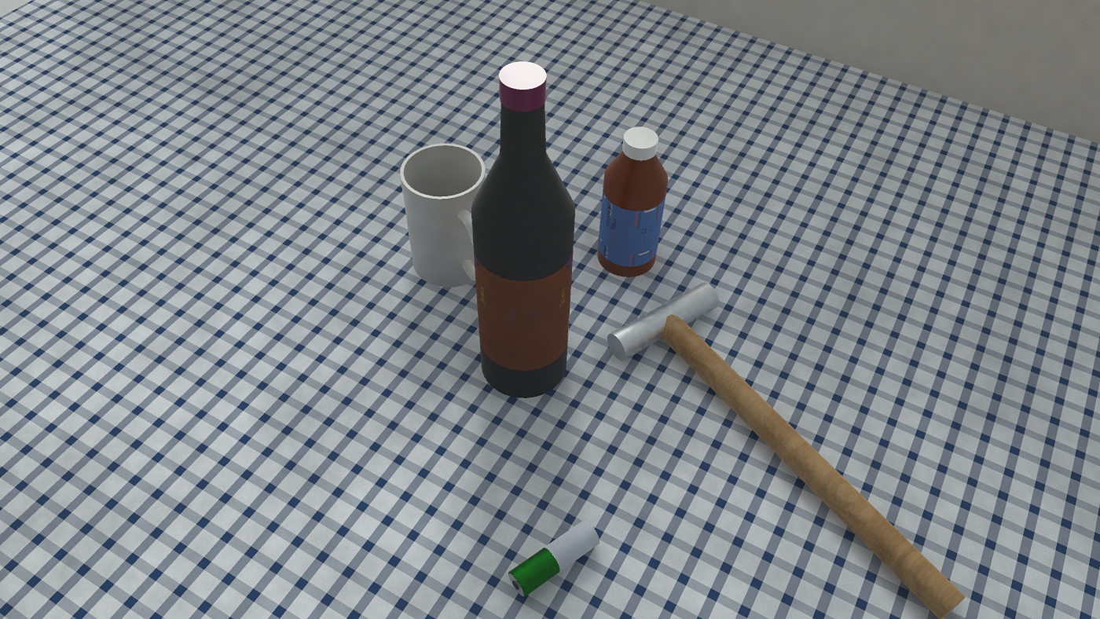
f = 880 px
Measured point to point, the surface at (1016,330) and the battery seen at (553,558) are 495 mm apart.
The estimated depth of the mug seen at (441,216) from the camera is 769 mm.
Relative to the camera, the bottle seen at (523,247) sits at a depth of 617 mm.
The battery seen at (553,558) is at a depth of 642 mm.
